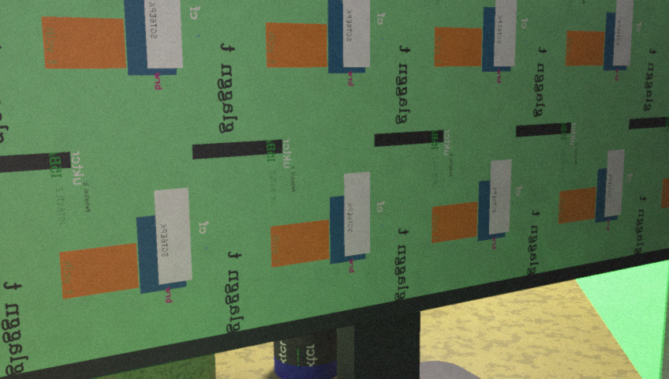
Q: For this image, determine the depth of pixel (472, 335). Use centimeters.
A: It's about 69.5 cm away.
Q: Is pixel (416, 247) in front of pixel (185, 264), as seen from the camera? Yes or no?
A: no
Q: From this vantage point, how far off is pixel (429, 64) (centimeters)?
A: It's about 46.4 cm away.
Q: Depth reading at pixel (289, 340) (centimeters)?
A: Close to 59.0 cm.
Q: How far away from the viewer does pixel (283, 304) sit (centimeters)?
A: It's 43.7 cm away.
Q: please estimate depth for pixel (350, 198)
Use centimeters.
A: Depth: 44.9 cm.
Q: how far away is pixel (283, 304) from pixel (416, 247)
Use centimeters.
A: roughly 10.3 cm
